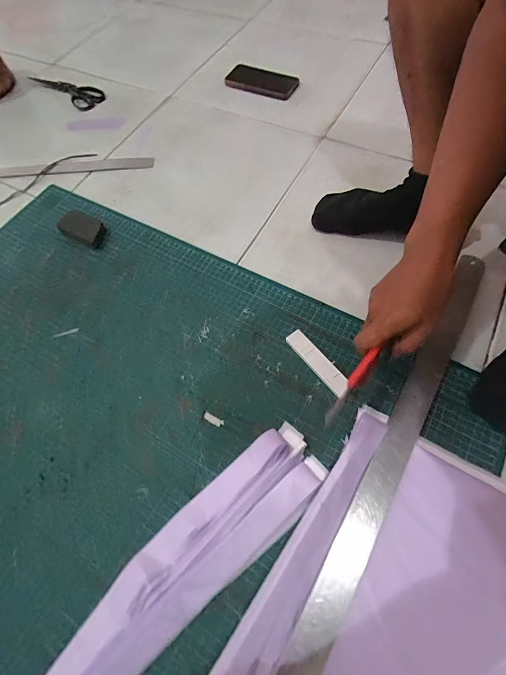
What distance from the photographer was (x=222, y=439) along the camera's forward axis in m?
0.42

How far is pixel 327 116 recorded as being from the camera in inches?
31.73

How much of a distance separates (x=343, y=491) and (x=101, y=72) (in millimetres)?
1516

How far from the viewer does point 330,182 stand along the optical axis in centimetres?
62.5

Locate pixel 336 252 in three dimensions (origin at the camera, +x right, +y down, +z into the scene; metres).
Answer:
(0.142, -0.144, 0.540)

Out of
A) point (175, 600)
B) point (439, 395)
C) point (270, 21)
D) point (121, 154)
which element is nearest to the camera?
point (175, 600)

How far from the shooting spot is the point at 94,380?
1.535 feet

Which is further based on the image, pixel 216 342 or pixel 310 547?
pixel 216 342

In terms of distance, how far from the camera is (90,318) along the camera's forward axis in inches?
20.12

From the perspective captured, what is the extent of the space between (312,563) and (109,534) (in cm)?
24.0

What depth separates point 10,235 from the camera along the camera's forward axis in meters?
0.58

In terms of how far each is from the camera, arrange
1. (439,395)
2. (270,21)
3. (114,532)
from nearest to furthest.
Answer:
(114,532) → (439,395) → (270,21)

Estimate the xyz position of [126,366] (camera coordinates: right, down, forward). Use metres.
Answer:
(-0.188, 0.043, 0.473)

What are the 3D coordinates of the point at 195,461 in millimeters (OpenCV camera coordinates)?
(-74, 159, 408)

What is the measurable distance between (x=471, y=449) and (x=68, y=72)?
1.15 metres

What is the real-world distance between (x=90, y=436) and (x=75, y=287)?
9.88 inches

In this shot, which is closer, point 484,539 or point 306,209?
point 484,539

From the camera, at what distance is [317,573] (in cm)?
34.3

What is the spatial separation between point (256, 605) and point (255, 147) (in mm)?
752

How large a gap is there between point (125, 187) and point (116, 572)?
646 millimetres

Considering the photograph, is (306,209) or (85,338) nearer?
(85,338)

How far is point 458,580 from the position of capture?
33.0 centimetres

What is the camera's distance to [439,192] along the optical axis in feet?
1.06
